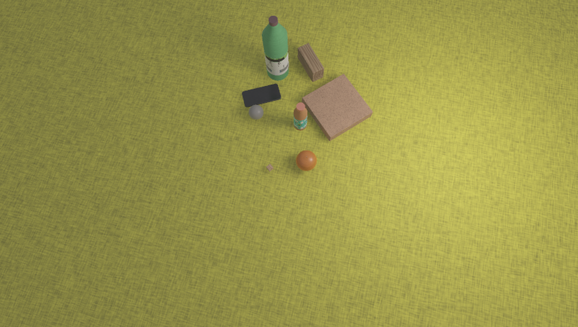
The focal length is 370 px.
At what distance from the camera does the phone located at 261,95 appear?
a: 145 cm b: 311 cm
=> a
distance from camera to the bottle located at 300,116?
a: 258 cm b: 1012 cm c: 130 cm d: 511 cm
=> c
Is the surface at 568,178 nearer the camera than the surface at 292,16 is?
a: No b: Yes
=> b
